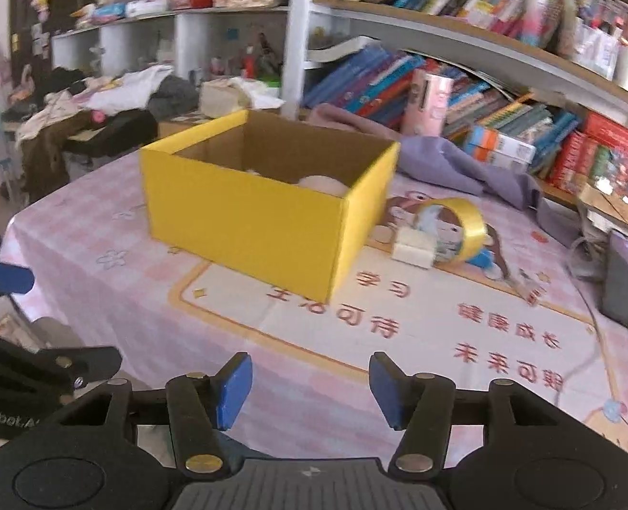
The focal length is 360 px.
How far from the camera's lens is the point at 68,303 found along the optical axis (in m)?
0.414

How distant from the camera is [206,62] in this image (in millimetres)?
971

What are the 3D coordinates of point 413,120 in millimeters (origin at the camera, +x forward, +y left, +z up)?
(678, -203, 278)

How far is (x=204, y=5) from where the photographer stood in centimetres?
75.2

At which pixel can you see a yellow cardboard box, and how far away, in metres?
[249,214], 0.324 metres

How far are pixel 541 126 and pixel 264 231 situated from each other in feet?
2.213

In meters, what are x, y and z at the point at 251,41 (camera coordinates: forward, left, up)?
(0.979, 0.194, 0.680)

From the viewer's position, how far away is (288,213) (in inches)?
12.03

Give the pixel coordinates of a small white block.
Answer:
(413, 247)

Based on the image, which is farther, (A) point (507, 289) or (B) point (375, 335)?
(A) point (507, 289)

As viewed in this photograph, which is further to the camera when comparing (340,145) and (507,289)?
(340,145)

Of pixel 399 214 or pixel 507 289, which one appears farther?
pixel 399 214

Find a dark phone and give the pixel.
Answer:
[622,279]

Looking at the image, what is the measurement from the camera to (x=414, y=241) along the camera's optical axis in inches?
16.20

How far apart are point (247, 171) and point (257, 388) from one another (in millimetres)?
354

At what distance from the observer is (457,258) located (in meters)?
0.393

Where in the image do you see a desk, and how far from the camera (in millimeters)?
[256, 335], 308 millimeters

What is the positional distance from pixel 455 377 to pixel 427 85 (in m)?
0.559

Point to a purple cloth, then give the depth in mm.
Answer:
(464, 161), 619 mm

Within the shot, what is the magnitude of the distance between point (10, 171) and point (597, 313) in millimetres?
1543

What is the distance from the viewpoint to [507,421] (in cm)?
6.4

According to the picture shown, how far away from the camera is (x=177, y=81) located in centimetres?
79.8
